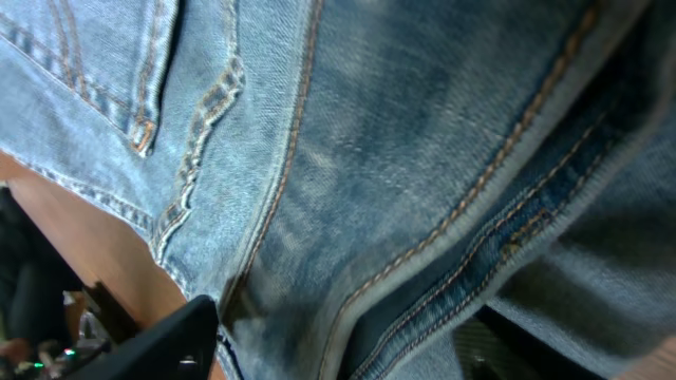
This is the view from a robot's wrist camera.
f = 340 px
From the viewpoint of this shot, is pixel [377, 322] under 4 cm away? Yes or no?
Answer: no
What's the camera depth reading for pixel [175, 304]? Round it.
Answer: Close to 32 cm.
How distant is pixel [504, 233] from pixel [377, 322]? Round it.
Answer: Somewhere around 4 cm.
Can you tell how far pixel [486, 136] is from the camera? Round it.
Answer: Estimated at 7 cm.
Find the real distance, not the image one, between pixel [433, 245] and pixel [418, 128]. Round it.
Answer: Around 3 cm, point to point.
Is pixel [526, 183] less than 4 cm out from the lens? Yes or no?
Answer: no
